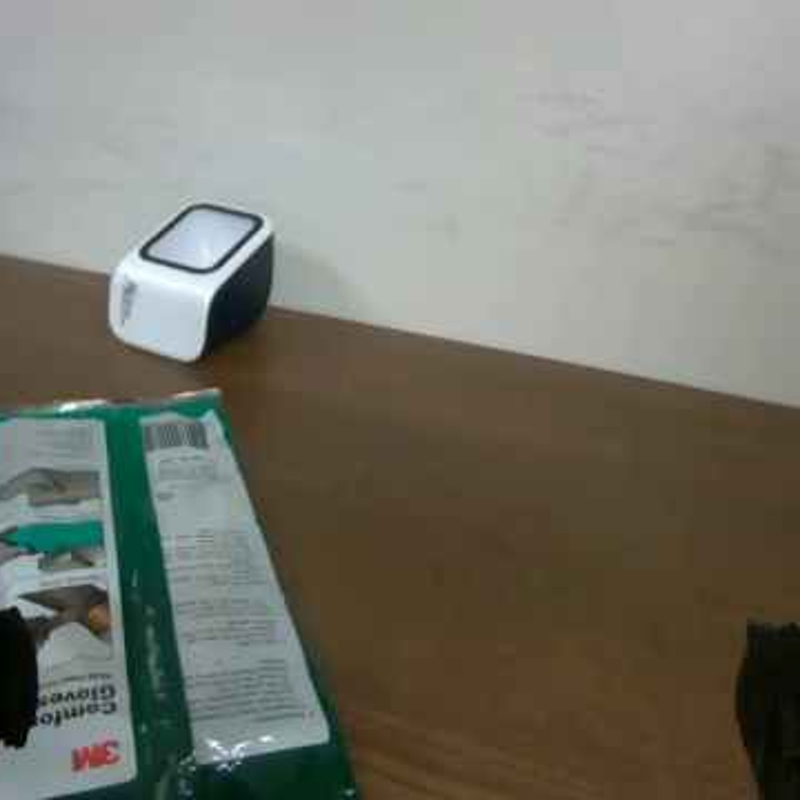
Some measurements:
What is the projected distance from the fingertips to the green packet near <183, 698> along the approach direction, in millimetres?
127 mm
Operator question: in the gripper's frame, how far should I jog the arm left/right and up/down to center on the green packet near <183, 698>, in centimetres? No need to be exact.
left: 7 cm, down: 14 cm
